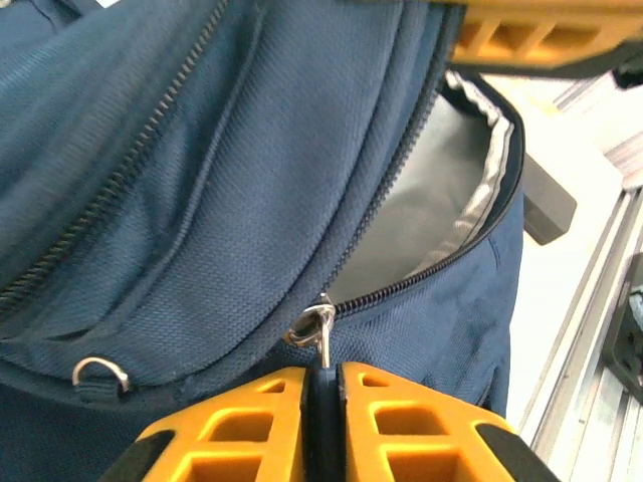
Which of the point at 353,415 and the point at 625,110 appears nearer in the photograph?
the point at 353,415

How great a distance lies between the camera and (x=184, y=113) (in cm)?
7.7

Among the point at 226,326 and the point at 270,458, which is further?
the point at 226,326

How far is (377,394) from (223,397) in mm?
29

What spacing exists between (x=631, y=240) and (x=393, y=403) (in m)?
0.539

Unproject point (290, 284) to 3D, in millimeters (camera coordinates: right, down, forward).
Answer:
(-6, 9, 81)

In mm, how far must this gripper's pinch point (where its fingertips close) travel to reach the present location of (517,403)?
244

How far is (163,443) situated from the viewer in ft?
0.199

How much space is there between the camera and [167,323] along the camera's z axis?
0.082 metres

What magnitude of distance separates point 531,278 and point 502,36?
12.74 inches

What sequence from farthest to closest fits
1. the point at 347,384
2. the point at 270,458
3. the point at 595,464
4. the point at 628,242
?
the point at 628,242 > the point at 595,464 > the point at 347,384 > the point at 270,458

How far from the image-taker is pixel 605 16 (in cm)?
6.9

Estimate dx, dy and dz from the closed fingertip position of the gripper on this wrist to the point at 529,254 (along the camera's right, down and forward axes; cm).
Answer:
(19.6, -2.2, 27.3)

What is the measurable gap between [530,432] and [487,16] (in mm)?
291

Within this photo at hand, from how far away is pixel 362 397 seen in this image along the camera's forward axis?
0.239 feet

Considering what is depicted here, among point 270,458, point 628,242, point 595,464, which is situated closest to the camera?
point 270,458

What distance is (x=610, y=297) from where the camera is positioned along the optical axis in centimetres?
38.9

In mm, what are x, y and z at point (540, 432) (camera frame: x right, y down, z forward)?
(157, 135, 275)

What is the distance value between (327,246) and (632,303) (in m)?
0.422

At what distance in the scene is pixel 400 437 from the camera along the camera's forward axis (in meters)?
0.060

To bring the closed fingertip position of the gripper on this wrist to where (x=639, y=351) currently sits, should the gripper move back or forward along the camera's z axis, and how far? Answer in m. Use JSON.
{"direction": "forward", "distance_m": 0.258}

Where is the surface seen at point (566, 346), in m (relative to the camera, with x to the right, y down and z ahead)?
(0.209, 0.089, 0.329)

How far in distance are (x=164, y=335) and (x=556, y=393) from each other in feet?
1.050

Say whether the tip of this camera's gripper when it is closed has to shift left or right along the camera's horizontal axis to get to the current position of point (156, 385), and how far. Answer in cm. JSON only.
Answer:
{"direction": "left", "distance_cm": 3.8}

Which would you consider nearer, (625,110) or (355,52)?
(355,52)

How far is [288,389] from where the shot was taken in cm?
7.7

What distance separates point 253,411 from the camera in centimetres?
7.1
